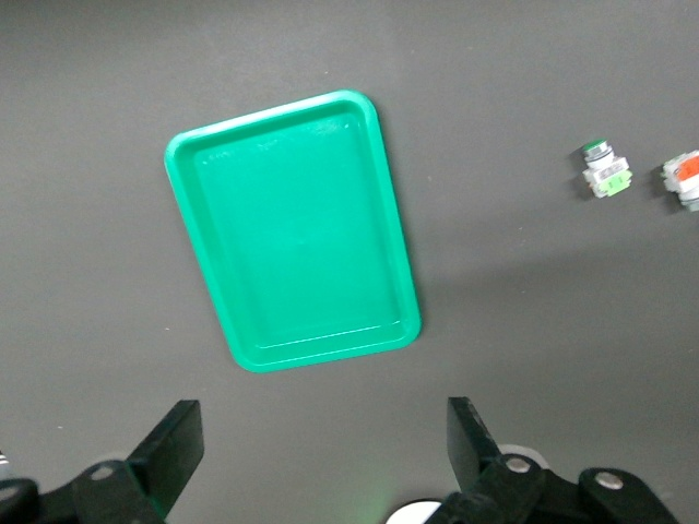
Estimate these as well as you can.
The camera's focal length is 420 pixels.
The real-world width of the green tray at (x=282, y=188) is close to twenty-six centimetres.
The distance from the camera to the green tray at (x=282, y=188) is fifty-four centimetres.
